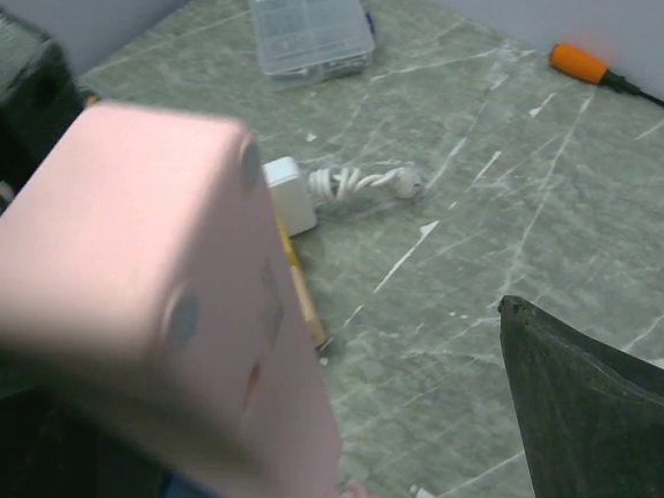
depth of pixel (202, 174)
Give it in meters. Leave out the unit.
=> 0.074
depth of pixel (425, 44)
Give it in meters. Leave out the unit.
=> 0.622
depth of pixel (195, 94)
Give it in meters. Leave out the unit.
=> 0.635
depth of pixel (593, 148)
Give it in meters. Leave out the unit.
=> 0.511
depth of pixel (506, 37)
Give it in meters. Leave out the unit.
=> 0.609
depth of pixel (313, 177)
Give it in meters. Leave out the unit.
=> 0.475
